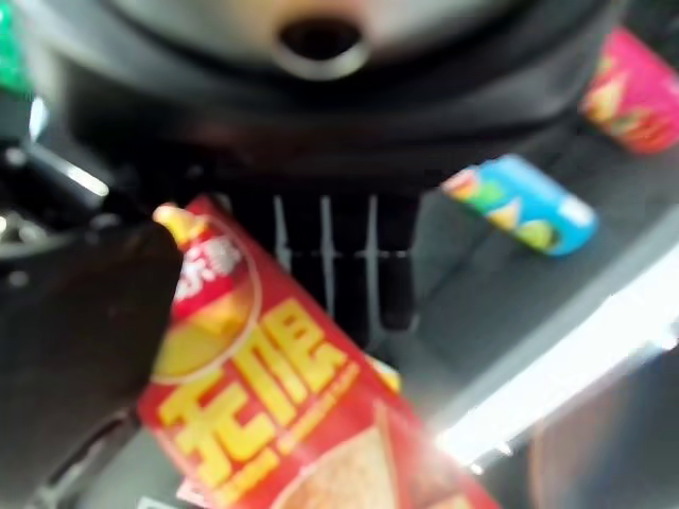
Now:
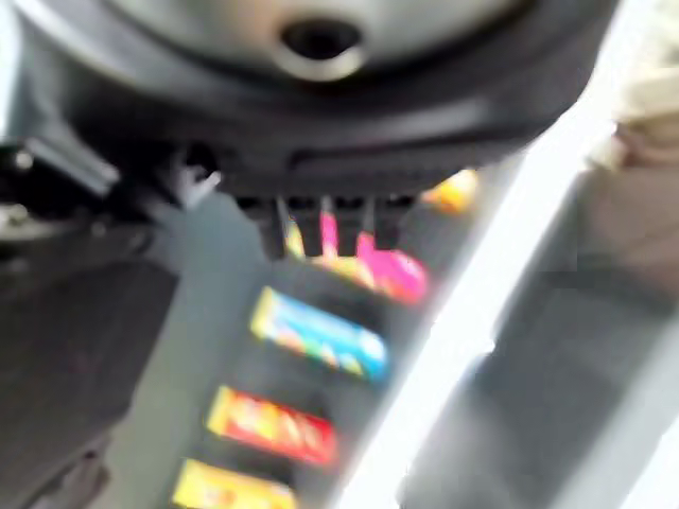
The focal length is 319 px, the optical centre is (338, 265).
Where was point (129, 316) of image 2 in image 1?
on the gripper
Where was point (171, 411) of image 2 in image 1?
hidden
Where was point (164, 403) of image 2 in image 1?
hidden
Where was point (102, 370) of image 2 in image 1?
on the gripper
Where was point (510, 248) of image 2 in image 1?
out of view
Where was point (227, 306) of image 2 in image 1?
hidden
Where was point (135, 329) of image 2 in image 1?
on the gripper
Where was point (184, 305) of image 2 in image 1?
hidden
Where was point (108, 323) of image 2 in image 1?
on the gripper
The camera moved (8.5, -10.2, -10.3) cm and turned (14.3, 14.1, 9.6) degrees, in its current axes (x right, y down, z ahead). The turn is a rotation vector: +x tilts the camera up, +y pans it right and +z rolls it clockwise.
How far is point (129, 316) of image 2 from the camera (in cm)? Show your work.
In image 1: it moves with the camera, so can't triangulate
Estimated depth ≈ 7.2 cm
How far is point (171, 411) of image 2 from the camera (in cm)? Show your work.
In image 1: hidden, so can't triangulate
Estimated depth ≈ 59.2 cm
